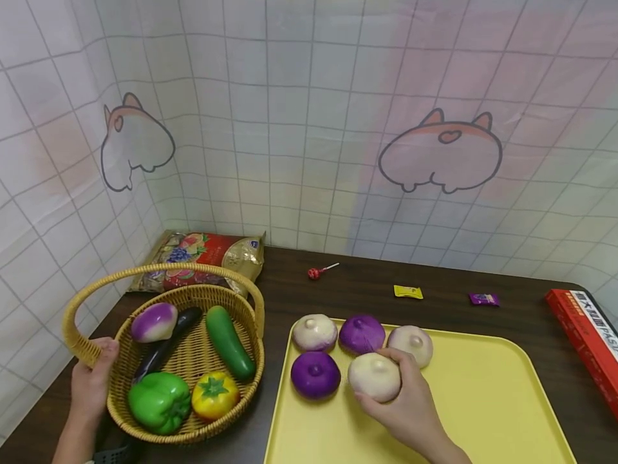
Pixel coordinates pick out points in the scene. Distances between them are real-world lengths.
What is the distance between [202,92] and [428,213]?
508 millimetres

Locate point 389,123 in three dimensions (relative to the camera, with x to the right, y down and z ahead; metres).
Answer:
(0.138, -0.207, 0.552)

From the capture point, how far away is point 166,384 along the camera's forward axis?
46.1cm

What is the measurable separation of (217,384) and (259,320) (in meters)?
0.12

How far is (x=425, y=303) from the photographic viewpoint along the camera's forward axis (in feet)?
2.26

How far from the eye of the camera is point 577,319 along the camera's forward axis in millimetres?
627

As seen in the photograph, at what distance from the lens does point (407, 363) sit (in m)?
0.46

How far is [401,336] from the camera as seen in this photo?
0.56m

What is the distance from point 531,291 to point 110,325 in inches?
35.88

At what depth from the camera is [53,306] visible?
48.5cm

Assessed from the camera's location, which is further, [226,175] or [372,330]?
[226,175]

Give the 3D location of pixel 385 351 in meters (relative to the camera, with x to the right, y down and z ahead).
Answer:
(0.115, 0.198, 0.481)

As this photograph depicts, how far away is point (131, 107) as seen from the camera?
58.0 centimetres

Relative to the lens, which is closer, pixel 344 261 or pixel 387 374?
pixel 387 374

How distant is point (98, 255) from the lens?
560mm

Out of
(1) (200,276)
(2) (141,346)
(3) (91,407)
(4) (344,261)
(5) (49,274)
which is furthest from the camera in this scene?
(4) (344,261)

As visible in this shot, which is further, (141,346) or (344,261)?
(344,261)

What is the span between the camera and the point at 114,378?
474 mm

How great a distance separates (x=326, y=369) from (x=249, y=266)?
1.047 feet

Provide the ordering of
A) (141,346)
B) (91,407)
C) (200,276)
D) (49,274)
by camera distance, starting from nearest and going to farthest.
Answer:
1. (91,407)
2. (49,274)
3. (141,346)
4. (200,276)

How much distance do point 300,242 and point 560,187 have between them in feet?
1.77

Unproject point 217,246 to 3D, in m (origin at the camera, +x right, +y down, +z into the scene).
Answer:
(-0.213, 0.038, 0.747)

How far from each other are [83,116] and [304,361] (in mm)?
529
